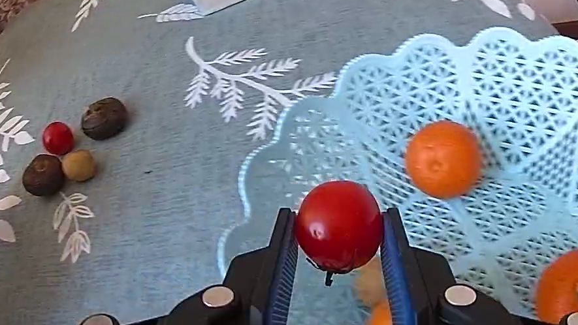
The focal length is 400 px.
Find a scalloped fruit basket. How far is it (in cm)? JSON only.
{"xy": [569, 111], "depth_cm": 19.0}
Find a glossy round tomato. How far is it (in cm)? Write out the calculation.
Pixel: (338, 226)
Edges: (336, 180), (340, 274)
Span in the image = sqrt((340 - 336)^2 + (274 - 180)^2) = 94 px
Real span ≈ 2.8 cm
Distance = focal length * real span / span in the image = 400 * 2.8 / 94 = 11.9 cm
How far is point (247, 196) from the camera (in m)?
0.172
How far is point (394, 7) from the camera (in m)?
0.352
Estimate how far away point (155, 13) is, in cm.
43.9
